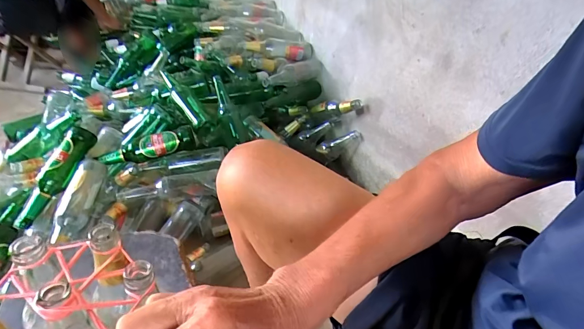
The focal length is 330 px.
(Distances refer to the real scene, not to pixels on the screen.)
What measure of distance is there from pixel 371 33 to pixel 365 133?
27.7cm

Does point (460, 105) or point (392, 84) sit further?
point (392, 84)

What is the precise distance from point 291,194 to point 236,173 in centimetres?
7.7

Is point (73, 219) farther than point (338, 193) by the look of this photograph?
Yes

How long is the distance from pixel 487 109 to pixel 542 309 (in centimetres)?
43.2

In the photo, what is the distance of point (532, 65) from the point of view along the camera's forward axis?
0.54 metres

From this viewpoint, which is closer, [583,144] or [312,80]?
[583,144]

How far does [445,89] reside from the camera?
0.70m

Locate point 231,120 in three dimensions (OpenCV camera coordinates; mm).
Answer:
(-186, -135, 1017)

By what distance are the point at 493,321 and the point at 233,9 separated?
52.08 inches

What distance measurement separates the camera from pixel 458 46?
662 mm

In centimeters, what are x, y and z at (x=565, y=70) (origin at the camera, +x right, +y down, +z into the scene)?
(21.4, -7.4, 25.9)

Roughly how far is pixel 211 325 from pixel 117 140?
95.1 centimetres

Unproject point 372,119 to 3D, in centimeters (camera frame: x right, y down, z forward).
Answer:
(23.0, -12.8, 94.0)

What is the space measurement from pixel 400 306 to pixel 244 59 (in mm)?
928

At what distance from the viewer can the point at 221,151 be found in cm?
100.1

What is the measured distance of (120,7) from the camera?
2.33m

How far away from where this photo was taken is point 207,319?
22.7 centimetres

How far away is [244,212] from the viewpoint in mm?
420

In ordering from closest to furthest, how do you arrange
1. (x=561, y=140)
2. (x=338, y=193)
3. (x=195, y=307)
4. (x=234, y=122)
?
(x=195, y=307) → (x=561, y=140) → (x=338, y=193) → (x=234, y=122)

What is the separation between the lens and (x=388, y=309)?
0.39 metres

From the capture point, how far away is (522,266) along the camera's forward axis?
1.038ft

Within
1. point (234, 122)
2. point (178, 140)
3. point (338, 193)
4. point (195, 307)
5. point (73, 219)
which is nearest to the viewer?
point (195, 307)
